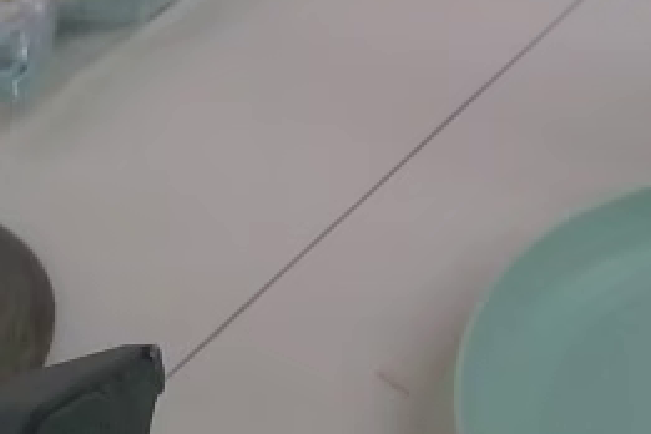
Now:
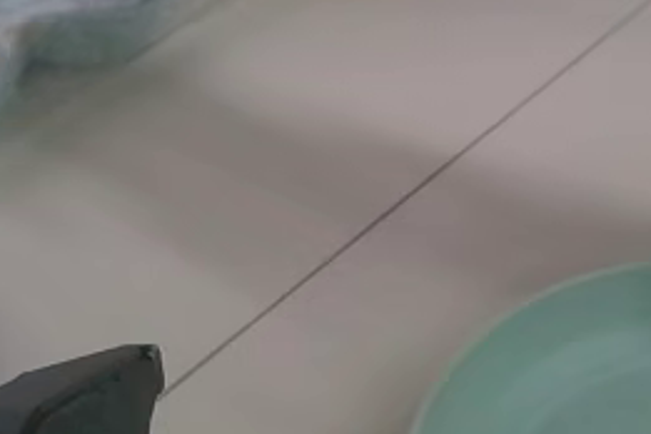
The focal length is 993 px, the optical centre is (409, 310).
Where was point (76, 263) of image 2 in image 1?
[127, 210]
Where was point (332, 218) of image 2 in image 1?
[367, 154]
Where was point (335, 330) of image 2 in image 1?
[380, 258]
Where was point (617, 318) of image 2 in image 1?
[646, 231]
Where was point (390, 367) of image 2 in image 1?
[435, 290]
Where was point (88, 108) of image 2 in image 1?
[120, 64]
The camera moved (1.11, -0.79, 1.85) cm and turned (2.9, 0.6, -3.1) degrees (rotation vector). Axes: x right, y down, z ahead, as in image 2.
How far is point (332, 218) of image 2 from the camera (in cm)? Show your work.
Match in image 1: (367, 154)
Lens distortion: small
Corrected for the turn = (367, 154) rotated by (-2.9, -0.6, 3.1) degrees = (364, 203)
Parallax in x = 364 - 332 = 32 px
Pixels from centre = 364 - 409 = -45 px
Depth = (focal length * move right - pixels from centre * move ahead) / parallax = (993 * 1.11 - (-45) * 1.85) / 32 = (1102.23 - (-83.25)) / 32 = 1185.48 / 32 = 37.0 cm
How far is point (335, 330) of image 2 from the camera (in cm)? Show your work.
Match in image 1: (380, 258)
Lens distortion: small
Corrected for the turn = (380, 258) rotated by (-2.9, -0.6, 3.1) degrees = (371, 307)
Parallax in x = 371 - 335 = 36 px
Pixels from centre = 371 - 409 = -38 px
Depth = (focal length * move right - pixels from centre * move ahead) / parallax = (993 * 1.11 - (-38) * 1.85) / 36 = (1102.23 - (-70.3)) / 36 = 1172.53 / 36 = 32.6 cm
